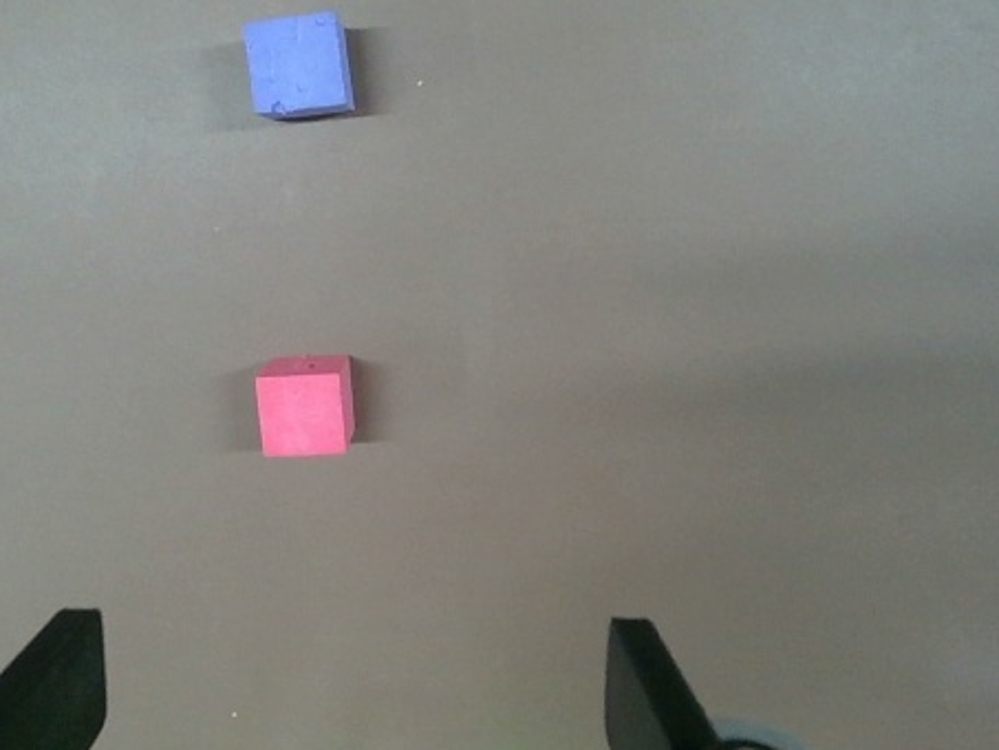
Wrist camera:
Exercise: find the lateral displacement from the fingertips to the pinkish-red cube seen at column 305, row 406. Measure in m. 0.065m to the left
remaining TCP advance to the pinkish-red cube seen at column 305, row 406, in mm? approximately 440mm
